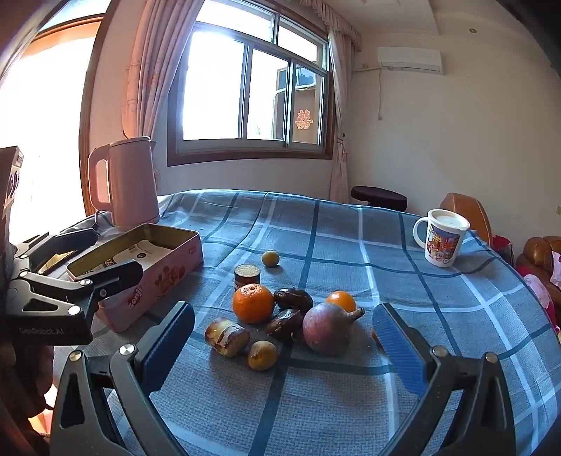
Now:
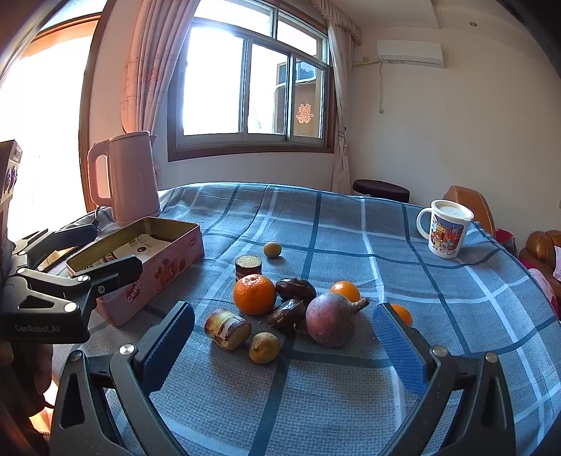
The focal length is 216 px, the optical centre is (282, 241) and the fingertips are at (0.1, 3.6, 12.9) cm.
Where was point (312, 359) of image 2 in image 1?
[309, 367]
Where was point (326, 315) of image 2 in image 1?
[322, 324]
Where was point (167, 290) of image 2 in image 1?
[167, 297]
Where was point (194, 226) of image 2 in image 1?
[193, 234]
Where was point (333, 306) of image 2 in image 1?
[330, 316]
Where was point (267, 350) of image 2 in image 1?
[265, 358]
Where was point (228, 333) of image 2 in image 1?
[228, 341]
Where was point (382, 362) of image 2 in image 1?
[376, 370]
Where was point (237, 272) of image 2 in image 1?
[236, 280]
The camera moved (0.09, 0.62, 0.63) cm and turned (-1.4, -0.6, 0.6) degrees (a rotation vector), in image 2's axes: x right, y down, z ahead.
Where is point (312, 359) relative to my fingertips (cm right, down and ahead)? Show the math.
In image 1: (309, 367)
Lens distortion: too large to triangulate
Estimated depth ≈ 17.2 cm
Right of the camera ≈ 2.7 cm
Down from the camera ≈ 10.6 cm
From the fingertips = (right, down, depth) − fingertips = (2.7, 10.6, 17.2) − (0.1, 3.6, 12.9) = (2.6, 7.0, 4.3) cm
Between the fingers? no
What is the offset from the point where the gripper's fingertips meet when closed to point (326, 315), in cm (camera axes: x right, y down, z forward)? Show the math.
In image 1: (322, 324)
Lens distortion: small
With the camera's turn undone = (322, 324) rotated by (1.4, 0.6, -0.6) degrees = (325, 318)
Disparity in y = 318 − 315 = 3 px, too small to triangulate
Estimated depth ≈ 17.2 cm
Right of the camera ≈ 3.7 cm
Down from the camera ≈ 6.2 cm
From the fingertips = (right, down, depth) − fingertips = (3.7, 6.2, 17.2) − (0.1, 3.6, 12.9) = (3.6, 2.6, 4.3) cm
Between the fingers? no
